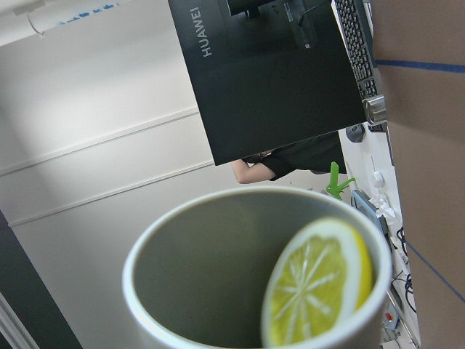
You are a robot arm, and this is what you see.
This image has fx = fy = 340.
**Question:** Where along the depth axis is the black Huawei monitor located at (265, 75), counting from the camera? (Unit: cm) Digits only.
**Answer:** 67.0

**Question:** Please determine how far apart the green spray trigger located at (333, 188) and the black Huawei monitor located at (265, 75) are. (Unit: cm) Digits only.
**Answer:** 82.0

